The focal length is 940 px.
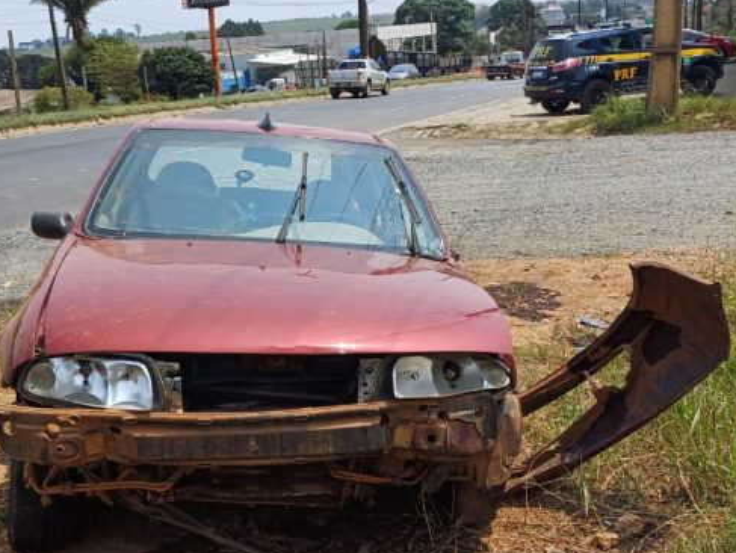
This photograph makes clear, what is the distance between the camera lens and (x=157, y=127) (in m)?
4.58

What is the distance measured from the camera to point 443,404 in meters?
2.88

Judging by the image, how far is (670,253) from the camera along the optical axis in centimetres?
774

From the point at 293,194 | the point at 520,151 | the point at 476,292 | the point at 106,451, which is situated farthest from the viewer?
the point at 520,151

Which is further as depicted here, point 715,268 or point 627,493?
point 715,268

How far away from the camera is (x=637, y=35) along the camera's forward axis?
75.2ft

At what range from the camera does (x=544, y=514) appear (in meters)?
3.64

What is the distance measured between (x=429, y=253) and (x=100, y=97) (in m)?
70.1

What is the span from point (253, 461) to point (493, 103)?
93.8 feet

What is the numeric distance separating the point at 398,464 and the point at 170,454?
2.37 feet

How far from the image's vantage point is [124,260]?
3392 mm

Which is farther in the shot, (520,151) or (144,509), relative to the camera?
(520,151)

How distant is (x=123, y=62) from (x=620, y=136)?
198 ft

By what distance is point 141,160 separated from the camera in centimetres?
426

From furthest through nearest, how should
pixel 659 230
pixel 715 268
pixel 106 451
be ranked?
pixel 659 230 → pixel 715 268 → pixel 106 451

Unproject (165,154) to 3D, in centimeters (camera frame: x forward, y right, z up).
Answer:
(428, -93, 56)

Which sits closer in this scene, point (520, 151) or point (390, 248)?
point (390, 248)

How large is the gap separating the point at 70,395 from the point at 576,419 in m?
2.14

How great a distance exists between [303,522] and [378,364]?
0.90m

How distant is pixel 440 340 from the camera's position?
2.93 metres

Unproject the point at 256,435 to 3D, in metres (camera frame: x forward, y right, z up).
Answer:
(2.66, -0.32, -0.45)

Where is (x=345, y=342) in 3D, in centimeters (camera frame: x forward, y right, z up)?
(281, -7, -20)

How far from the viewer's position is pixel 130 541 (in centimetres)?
332
